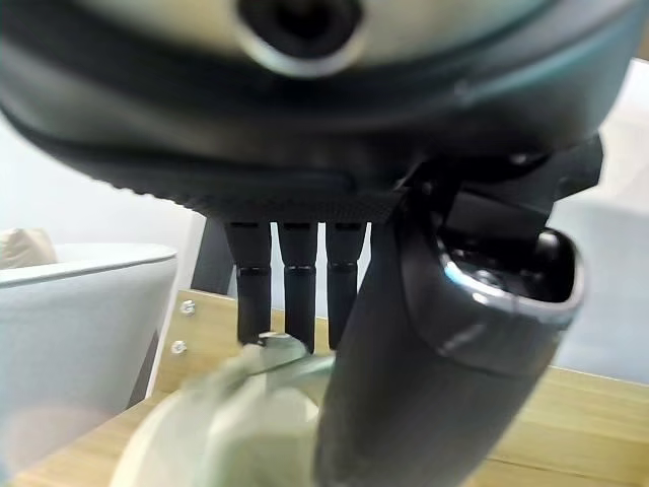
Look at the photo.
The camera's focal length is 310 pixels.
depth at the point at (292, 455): 104 mm.
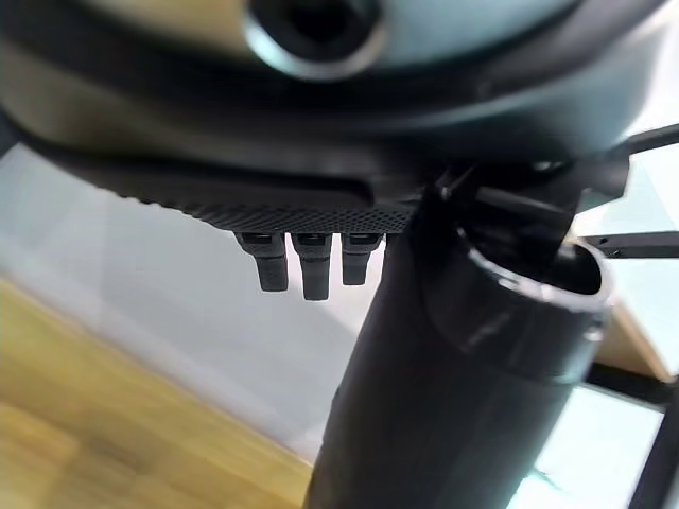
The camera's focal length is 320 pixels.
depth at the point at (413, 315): 62 mm.
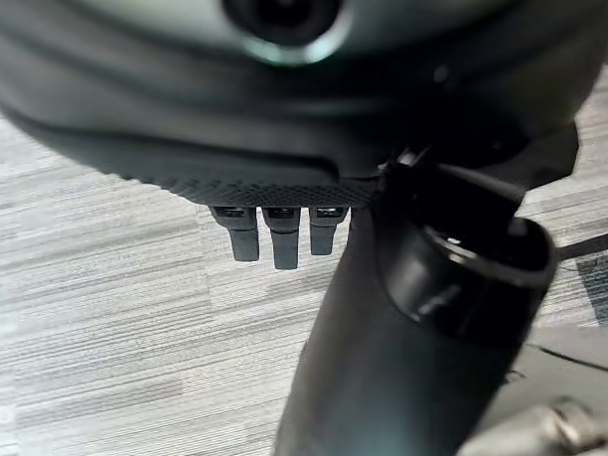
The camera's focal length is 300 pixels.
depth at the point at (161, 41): 43 mm.
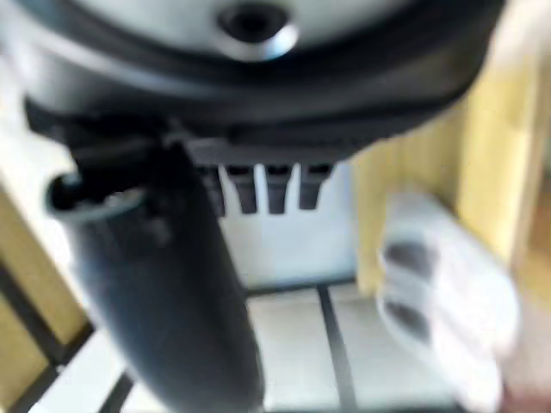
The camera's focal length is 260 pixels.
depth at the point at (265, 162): 78 mm.
